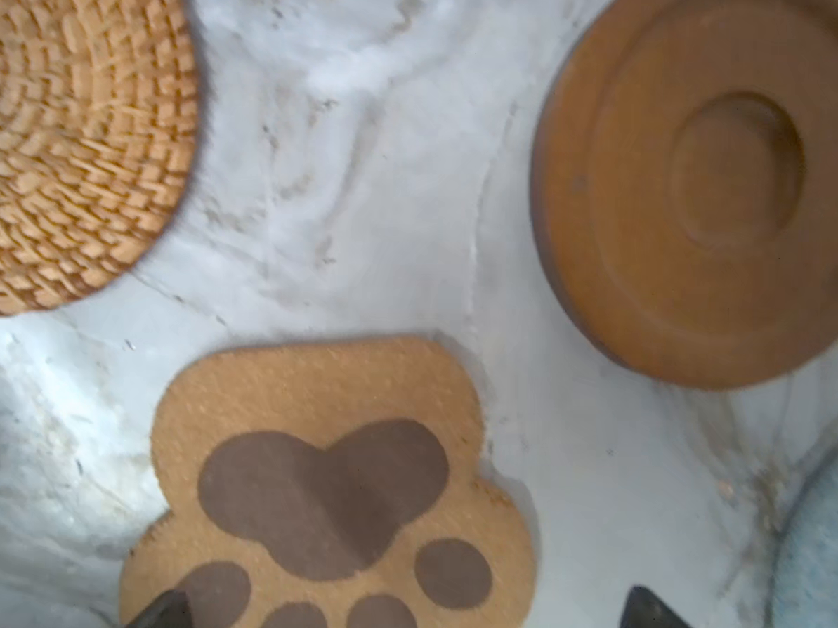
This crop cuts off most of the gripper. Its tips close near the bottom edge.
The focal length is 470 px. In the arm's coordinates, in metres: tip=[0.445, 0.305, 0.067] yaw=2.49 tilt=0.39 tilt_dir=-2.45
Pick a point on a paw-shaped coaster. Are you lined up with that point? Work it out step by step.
Paw-shaped coaster: at (348, 557)
Spot straight below the gripper: (395, 523)
Gap right in the image ≈ -0.013 m
Gap up in the image ≈ -0.009 m
Image right, in the arm's axes = (cos(yaw), sin(yaw)) = (cos(2.49), sin(2.49)) = (-0.795, 0.606)
Image up, in the arm's axes = (-sin(yaw), cos(yaw)) = (-0.606, -0.795)
Move = gap right × image right + gap up × image up = -0.013 × (-0.795, 0.606) + (-0.009) × (-0.606, -0.795) = (0.016, -0.001) m
Target = tip + move = (0.445, 0.305) + (0.016, -0.001) = (0.461, 0.304) m
Distance to move = √(0.016² + (-0.001)²) = 0.016 m
Lined up (within 0.02 m)? 0.016 < 0.02, so yes
